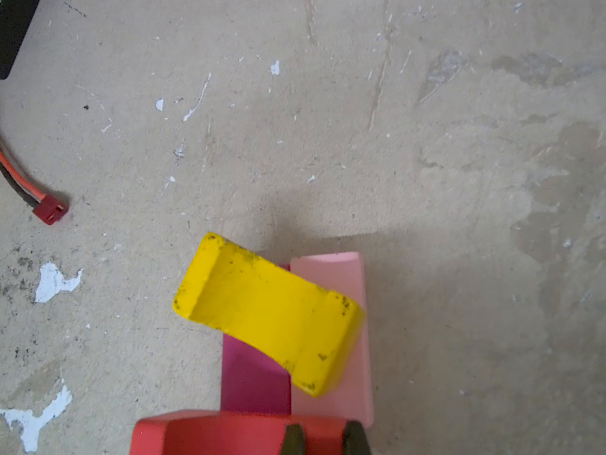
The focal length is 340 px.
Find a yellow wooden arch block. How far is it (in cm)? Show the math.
Location: (240, 295)
Edge pixels: (253, 346), (288, 272)
Size in the image = sqrt((288 - 253)^2 + (346 - 272)^2) = 82 px
Physical size ≈ 2.6 cm
Distance = focal length * physical size / size in the image = 340 * 2.6 / 82 = 10.8 cm
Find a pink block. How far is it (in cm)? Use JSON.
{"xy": [336, 271], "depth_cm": 13.2}
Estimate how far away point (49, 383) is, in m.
0.170
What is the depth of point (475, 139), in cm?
14.6
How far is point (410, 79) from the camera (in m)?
0.160
